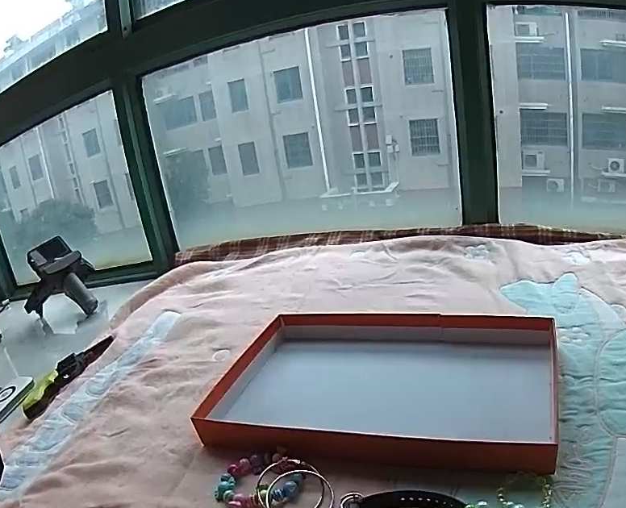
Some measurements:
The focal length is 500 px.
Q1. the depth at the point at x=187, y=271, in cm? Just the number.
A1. 86.3

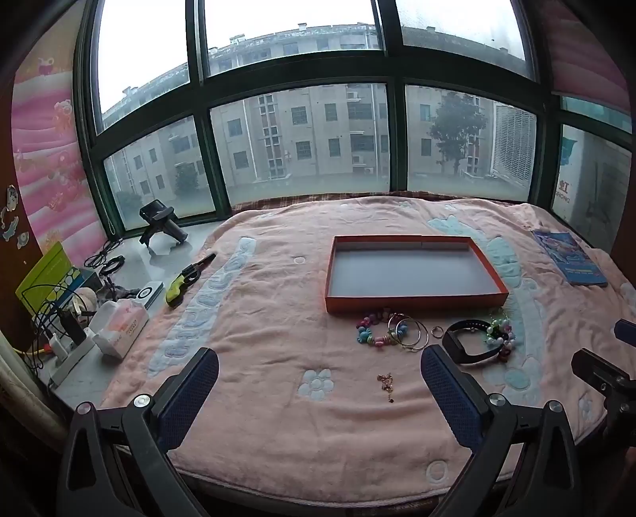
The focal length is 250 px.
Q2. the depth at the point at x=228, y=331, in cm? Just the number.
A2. 35.3

